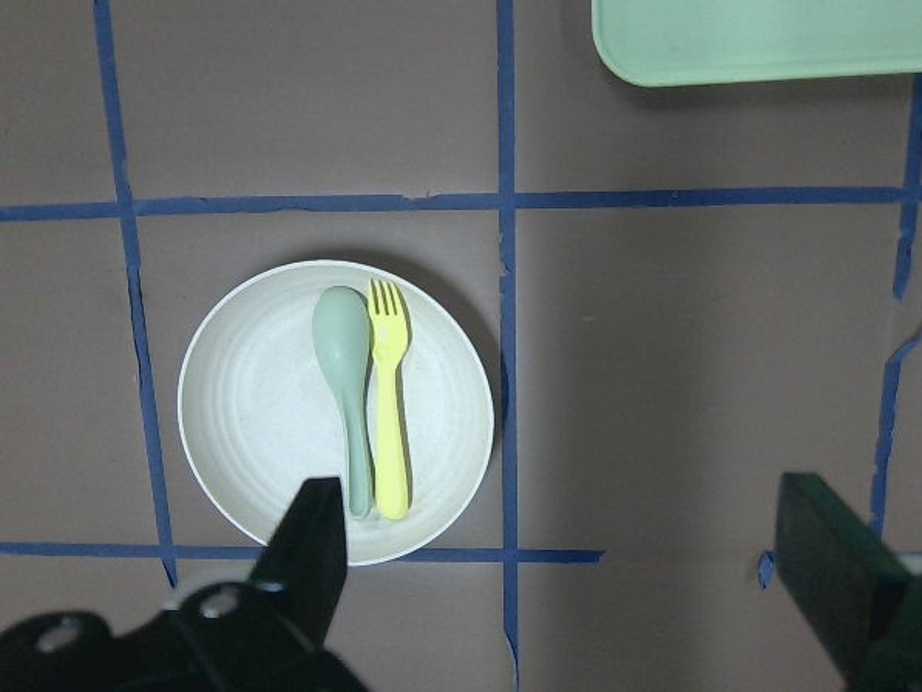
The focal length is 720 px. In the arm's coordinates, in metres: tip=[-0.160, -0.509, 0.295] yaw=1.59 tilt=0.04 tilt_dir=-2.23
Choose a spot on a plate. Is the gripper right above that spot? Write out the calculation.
Plate: at (255, 414)
Going straight down, the gripper lands at: (549, 293)
Error right in the picture ≈ -0.193 m
Error up in the picture ≈ -0.078 m
Picture right, in the arm's axes = (cos(yaw), sin(yaw)) = (cos(1.59), sin(1.59)) = (-0.019, 1.000)
Picture up, in the arm's axes = (-sin(yaw), cos(yaw)) = (-1.000, -0.019)
Move = error right × picture right + error up × picture up = -0.193 × (-0.019, 1.000) + (-0.078) × (-1.000, -0.019) = (0.082, -0.192) m
Goal = tip + move = (-0.160, -0.509) + (0.082, -0.192) = (-0.078, -0.701) m
Length of the move = √(0.082² + (-0.192)²) = 0.209 m
Lined up (within 0.02 m)? 0.209 ≥ 0.02, so no
